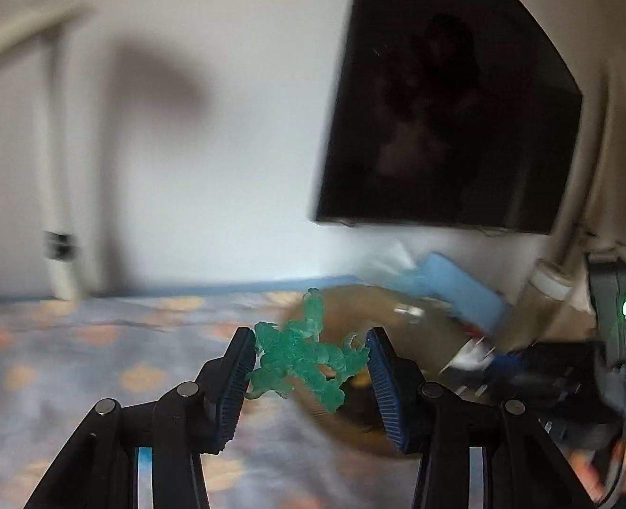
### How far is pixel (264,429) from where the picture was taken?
~26.5 cm

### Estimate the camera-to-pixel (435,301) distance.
~54.4 cm

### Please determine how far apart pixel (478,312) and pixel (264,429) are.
~45.6 cm

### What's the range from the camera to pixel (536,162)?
~52.5 cm

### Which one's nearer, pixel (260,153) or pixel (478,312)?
pixel (260,153)

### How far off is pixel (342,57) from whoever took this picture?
~29.3 cm

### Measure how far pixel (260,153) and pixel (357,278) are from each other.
~31.7 cm

